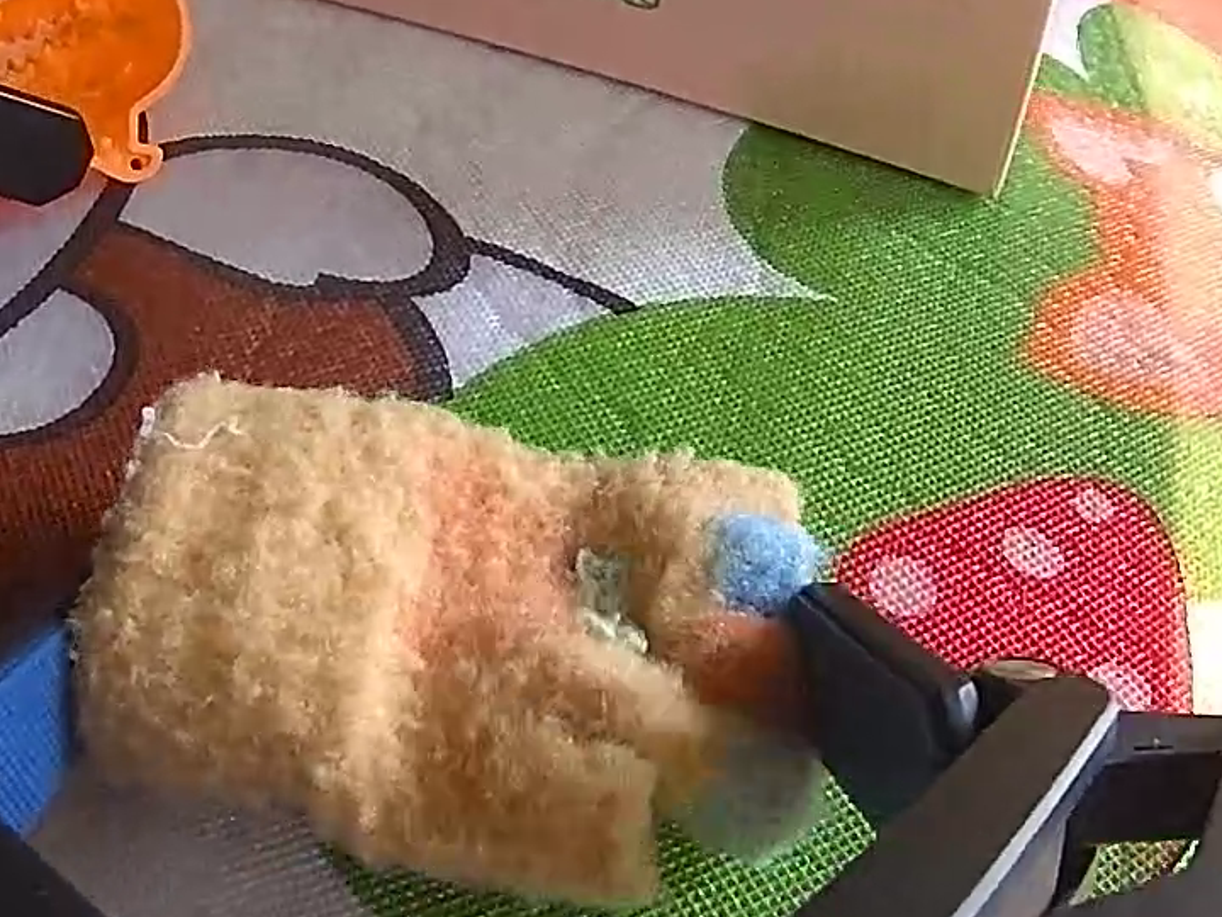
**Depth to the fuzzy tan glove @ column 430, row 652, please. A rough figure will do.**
Around 12 cm

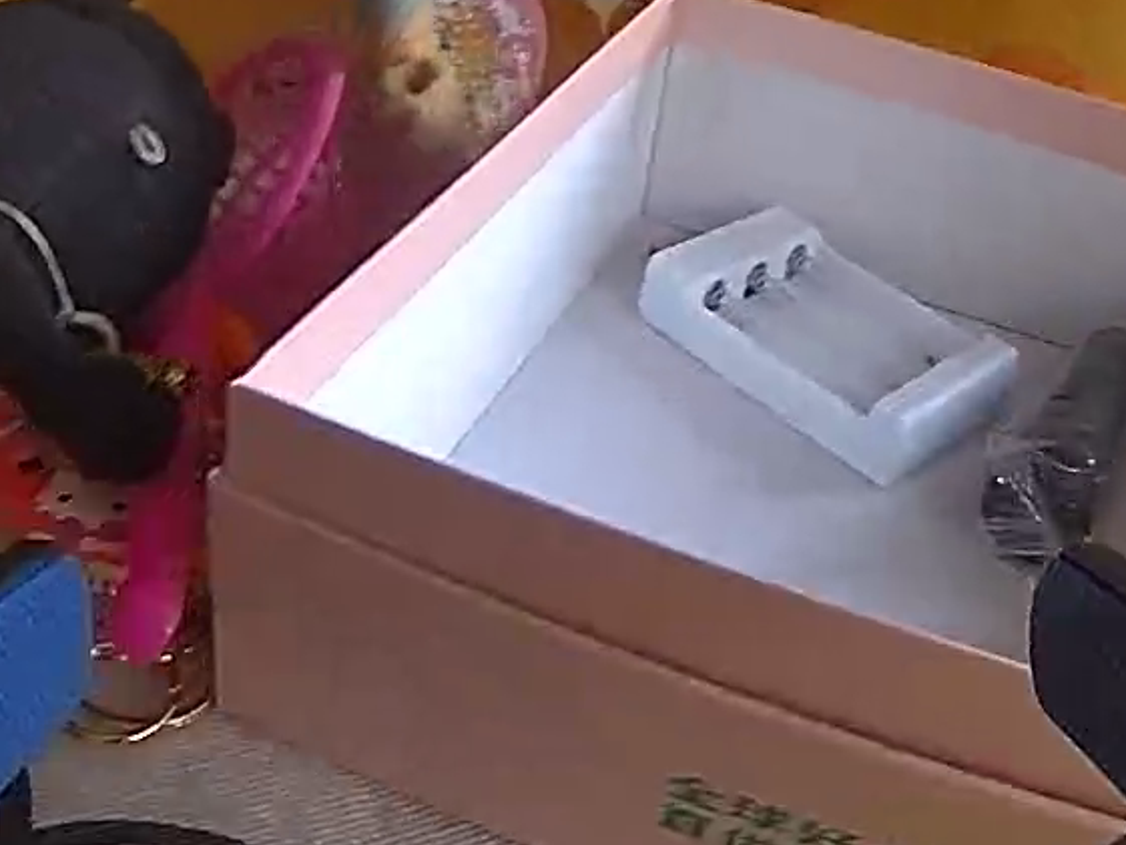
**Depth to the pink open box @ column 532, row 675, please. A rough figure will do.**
Around 20 cm

